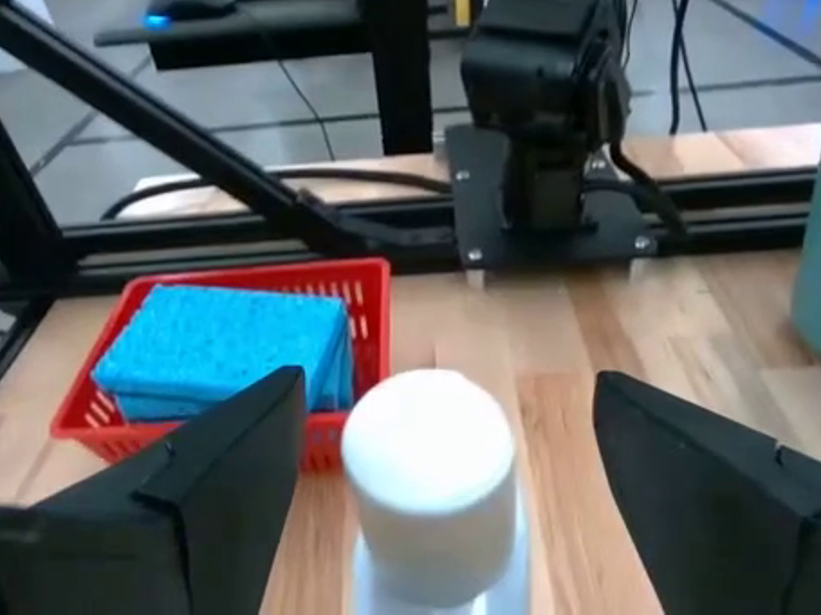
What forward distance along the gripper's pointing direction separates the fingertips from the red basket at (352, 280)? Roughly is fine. Approximately 22 cm.
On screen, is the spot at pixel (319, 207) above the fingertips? Yes.
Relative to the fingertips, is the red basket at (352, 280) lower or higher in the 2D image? Higher.
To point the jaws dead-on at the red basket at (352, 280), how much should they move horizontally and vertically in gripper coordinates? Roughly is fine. Left by 4 cm / down by 5 cm.
